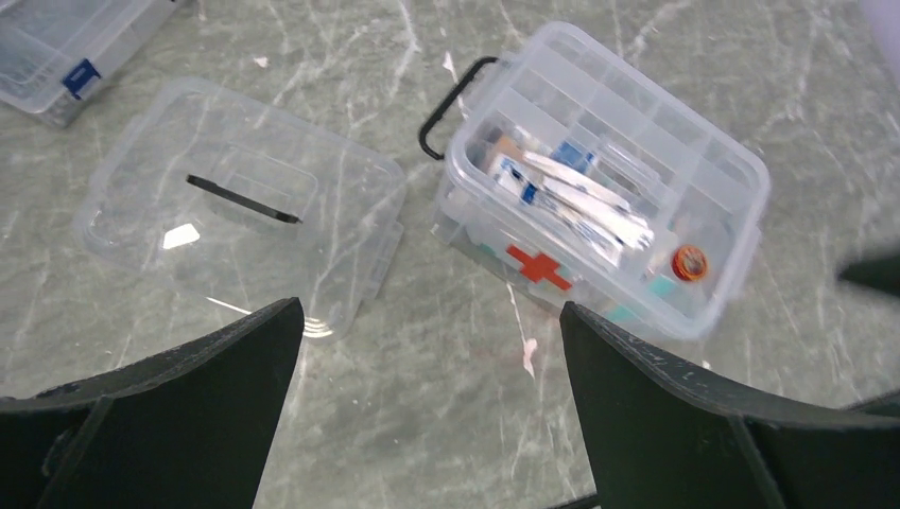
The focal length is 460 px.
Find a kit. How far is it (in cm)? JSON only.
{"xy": [669, 105], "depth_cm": 33.6}
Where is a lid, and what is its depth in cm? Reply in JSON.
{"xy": [317, 244], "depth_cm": 38.6}
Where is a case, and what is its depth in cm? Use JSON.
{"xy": [65, 44], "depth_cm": 34.5}
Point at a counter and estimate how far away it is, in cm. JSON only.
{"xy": [446, 424], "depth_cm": 36.9}
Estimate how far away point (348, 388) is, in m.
0.361
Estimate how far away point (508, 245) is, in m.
0.357
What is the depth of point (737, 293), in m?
0.458
